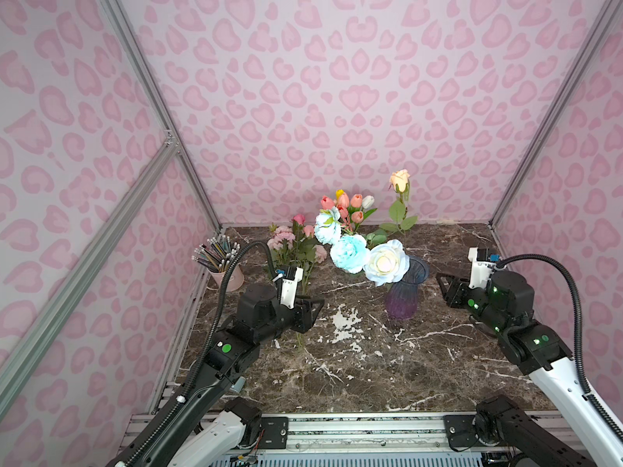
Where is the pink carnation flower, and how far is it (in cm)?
(284, 232), 107.9 cm
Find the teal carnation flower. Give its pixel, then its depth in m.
(350, 251), 0.554 m
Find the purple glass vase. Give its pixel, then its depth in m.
(403, 309), 0.957 m
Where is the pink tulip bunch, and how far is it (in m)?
(353, 211), 0.833 m
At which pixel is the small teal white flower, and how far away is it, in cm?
(328, 227), 52.4 cm
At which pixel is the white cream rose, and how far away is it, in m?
(386, 264), 0.553 m
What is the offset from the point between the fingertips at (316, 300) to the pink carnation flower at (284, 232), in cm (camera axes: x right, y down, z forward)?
-14.9, -18.8, 35.2
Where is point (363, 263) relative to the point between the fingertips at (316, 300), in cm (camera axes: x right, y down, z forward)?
10.4, -10.1, -15.8
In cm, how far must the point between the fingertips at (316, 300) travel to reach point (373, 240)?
22.9
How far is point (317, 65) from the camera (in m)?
0.827
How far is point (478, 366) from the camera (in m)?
0.860
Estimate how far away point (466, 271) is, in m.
1.082
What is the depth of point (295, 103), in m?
0.899
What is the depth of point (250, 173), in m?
1.084
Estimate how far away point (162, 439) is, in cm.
41.9
